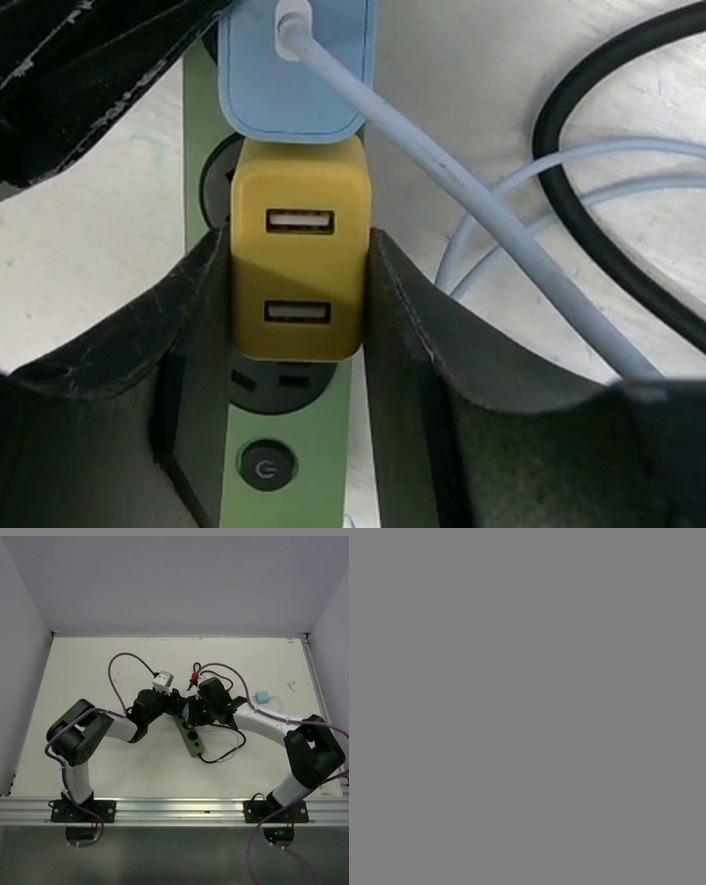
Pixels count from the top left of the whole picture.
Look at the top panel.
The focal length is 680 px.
The longest measurement of the yellow two-port plug at <296, 259> is around 1.6 inches.
The yellow two-port plug at <296, 259> measures 1.0 inches across.
The distance between the camera and the yellow two-port plug at <296, 259> comes out to 5.0 inches.
